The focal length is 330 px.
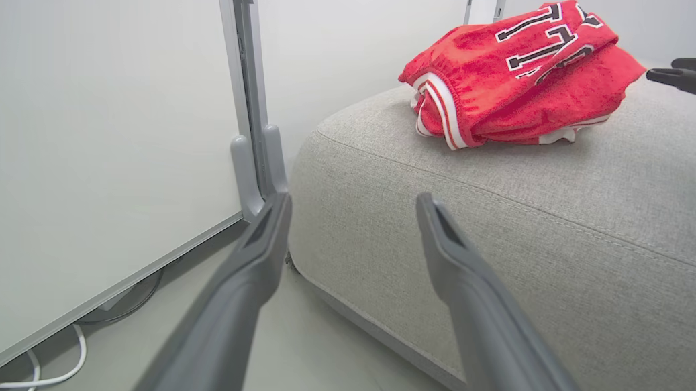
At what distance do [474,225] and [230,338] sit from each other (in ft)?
0.86

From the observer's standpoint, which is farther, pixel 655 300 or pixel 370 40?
pixel 370 40

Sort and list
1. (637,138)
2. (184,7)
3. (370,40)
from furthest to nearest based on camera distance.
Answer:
1. (370,40)
2. (184,7)
3. (637,138)

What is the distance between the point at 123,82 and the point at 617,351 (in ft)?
2.00

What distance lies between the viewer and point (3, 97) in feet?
1.15

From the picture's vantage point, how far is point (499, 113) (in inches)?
11.20

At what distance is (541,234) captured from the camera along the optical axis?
25.9 centimetres

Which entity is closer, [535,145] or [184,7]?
[535,145]

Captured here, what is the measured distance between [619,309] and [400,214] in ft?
0.63

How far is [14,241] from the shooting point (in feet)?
1.33

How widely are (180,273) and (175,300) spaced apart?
0.07 m

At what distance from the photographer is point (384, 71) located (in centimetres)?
95.0

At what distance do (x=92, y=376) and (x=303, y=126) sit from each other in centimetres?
57.1

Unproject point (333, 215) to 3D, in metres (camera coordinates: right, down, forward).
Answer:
(-0.017, 0.024, 0.395)

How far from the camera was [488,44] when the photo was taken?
11.77 inches

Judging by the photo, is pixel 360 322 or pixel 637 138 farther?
pixel 360 322

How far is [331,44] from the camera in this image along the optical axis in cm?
73.5

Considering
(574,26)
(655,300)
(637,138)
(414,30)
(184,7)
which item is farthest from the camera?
(414,30)

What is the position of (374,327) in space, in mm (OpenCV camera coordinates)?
(36, 179, 449)

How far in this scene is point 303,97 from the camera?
28.73 inches

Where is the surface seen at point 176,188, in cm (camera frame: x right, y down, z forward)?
(-28.6, -1.2, 56.0)

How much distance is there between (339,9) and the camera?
709 mm

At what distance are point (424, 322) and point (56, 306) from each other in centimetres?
50.6
